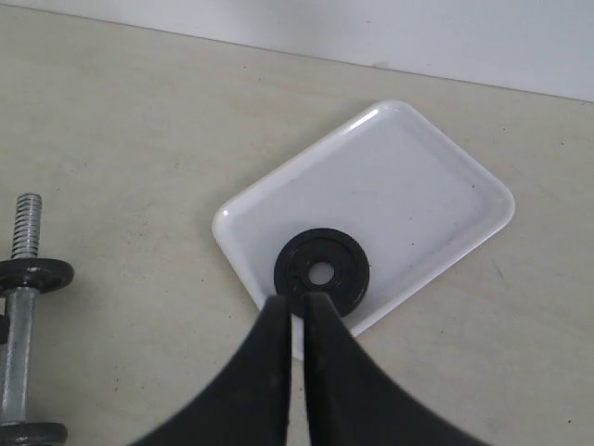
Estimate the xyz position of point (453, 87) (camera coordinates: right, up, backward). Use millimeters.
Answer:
(189, 138, -551)

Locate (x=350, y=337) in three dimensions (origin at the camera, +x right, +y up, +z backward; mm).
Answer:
(11, -27, -92)

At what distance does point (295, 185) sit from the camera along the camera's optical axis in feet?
1.71

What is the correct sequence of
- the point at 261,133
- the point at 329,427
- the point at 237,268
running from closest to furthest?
the point at 329,427
the point at 237,268
the point at 261,133

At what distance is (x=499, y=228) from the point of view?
17.37 inches

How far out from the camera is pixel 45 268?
1.470 feet

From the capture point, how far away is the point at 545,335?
15.53 inches

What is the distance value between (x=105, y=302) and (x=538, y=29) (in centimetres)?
51.8

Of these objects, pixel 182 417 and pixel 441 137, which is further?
pixel 441 137

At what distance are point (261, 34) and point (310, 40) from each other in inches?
2.99

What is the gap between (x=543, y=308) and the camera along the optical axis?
0.41m

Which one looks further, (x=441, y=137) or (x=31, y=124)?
(x=31, y=124)

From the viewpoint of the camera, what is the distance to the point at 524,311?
0.41 meters

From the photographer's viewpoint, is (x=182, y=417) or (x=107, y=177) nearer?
(x=182, y=417)

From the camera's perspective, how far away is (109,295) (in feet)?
1.61

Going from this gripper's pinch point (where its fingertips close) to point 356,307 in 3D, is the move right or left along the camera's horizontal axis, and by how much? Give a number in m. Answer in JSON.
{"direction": "right", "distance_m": 0.059}

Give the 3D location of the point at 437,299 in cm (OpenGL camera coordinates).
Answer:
(13.2, -8.9, -42.7)

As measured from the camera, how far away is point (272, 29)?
0.61 metres

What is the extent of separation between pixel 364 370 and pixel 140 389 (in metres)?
0.41

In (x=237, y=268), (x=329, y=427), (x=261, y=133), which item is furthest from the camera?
(x=261, y=133)

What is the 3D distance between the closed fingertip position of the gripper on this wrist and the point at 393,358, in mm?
318

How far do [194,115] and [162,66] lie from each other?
11.9cm

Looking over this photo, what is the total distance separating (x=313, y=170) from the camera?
1.732 feet

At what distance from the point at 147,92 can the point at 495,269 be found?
0.50 meters

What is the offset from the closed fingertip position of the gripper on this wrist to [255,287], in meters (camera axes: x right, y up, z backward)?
(-0.039, -0.053, -0.339)

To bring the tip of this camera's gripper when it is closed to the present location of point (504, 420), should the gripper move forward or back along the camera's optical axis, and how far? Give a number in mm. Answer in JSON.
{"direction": "forward", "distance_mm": 249}

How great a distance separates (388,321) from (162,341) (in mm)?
220
